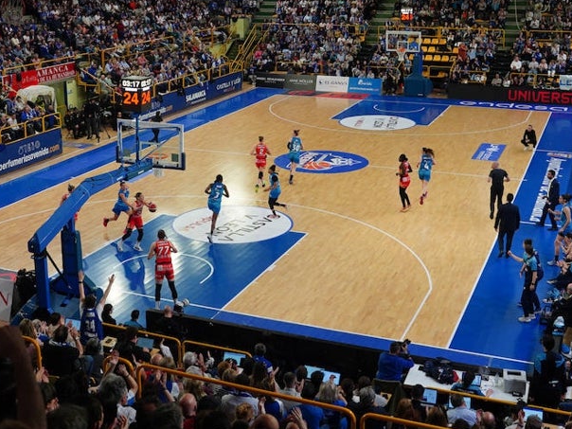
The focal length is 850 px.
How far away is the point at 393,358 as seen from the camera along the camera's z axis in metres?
11.9

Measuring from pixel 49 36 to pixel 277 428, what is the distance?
32.6m

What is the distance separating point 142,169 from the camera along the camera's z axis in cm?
1895

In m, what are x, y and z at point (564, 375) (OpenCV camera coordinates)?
(3.74, 2.15, 12.08)

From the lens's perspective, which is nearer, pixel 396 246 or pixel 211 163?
pixel 396 246

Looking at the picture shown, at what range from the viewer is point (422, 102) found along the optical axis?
38.1 metres

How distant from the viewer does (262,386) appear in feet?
30.1

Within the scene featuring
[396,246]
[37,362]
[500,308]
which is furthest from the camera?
[396,246]

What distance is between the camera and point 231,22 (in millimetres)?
46548

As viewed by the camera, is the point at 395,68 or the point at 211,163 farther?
the point at 395,68

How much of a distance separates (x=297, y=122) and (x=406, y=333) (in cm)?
1953

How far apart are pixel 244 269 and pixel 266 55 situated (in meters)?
27.6

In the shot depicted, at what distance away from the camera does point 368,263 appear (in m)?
18.3

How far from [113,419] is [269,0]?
46.2 meters

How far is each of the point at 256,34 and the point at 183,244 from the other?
2926cm

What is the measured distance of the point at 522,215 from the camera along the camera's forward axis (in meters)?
22.0

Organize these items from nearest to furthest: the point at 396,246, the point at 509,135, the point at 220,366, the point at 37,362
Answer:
1. the point at 37,362
2. the point at 220,366
3. the point at 396,246
4. the point at 509,135

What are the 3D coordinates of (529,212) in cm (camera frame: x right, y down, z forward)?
(611, -8, 2215)

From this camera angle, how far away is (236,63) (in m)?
43.7

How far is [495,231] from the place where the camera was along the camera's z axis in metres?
20.7

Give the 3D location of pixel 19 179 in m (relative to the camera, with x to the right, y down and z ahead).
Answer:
(-8.02, -1.04, 24.92)

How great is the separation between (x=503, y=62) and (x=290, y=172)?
64.9 ft

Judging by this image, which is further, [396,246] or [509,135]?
[509,135]
